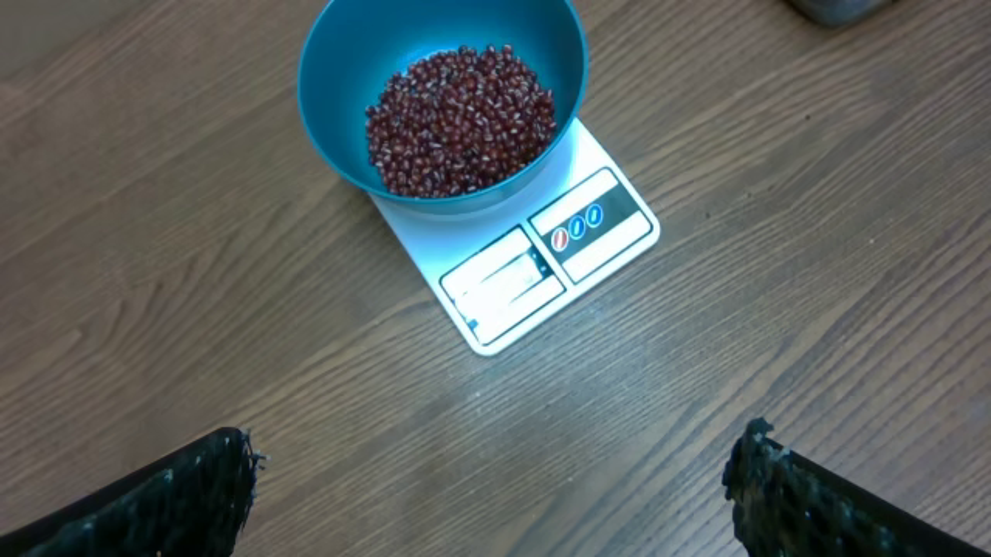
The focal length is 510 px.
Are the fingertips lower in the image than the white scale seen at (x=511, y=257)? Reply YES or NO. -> YES.
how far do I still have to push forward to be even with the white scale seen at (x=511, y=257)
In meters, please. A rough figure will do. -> 0.24 m from the fingertips.
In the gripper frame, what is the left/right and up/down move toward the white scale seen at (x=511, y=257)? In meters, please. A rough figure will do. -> Shift 0.01 m to the right and 0.06 m down.
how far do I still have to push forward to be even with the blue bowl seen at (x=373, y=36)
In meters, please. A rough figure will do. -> 0.30 m from the fingertips.
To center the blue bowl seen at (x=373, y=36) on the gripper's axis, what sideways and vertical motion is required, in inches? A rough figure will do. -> The sideways and vertical offset from the gripper's axis to the blue bowl seen at (x=373, y=36) is 3 in to the left and 3 in up.
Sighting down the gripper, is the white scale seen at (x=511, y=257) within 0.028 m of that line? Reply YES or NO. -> NO
